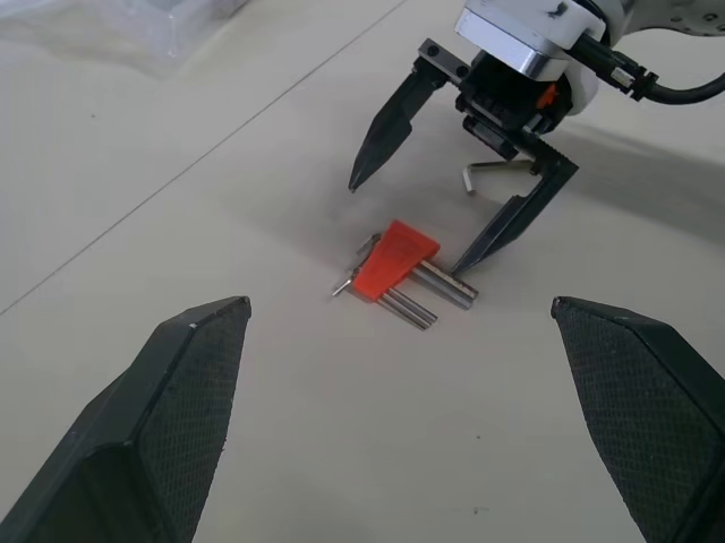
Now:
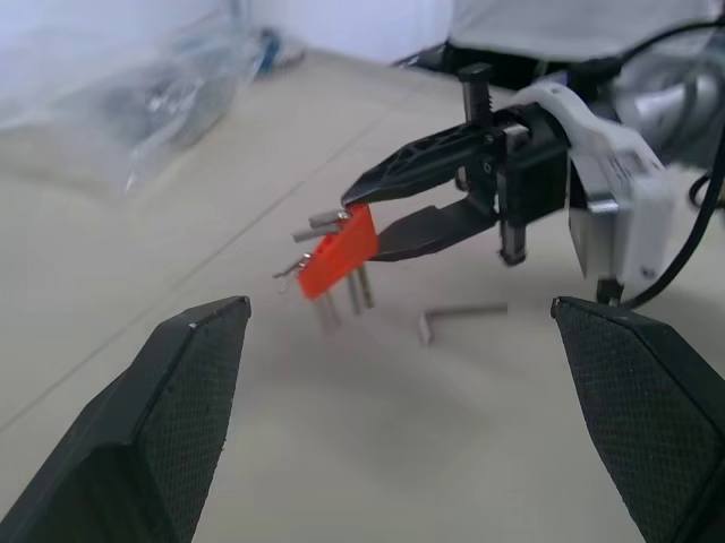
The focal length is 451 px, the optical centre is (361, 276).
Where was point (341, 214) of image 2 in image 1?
moved
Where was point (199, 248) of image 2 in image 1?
[239, 113]
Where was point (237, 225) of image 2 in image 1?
[277, 91]
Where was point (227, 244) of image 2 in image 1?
[266, 109]
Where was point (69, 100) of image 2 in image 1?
out of view
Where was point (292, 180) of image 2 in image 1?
[336, 45]
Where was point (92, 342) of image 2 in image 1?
[137, 198]
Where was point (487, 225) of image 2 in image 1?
moved
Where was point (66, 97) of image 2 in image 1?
out of view
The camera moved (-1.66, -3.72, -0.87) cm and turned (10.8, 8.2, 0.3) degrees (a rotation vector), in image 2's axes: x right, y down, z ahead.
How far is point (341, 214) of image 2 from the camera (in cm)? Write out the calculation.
Same point in image 1: it moved, so can't triangulate
Depth by eye ≈ 20.3 cm
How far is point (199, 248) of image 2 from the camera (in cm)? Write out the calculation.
Same point in image 1: (239, 113)
Lens distortion: small
Corrected for the turn = (239, 113) rotated by (-10.8, -8.2, -0.3) degrees = (174, 199)
Parallax in y = 199 − 248 = -49 px
Pixels from centre = 199 − 276 = -77 px
Depth = (focal length × move down − pixels from centre × move ahead) ÷ parallax = (451 × (-3.72) − (-77) × (-0.87)) ÷ (-49) = (-1677.72 − 66.99) ÷ (-49) = -1744.71 ÷ (-49) = 35.6 cm
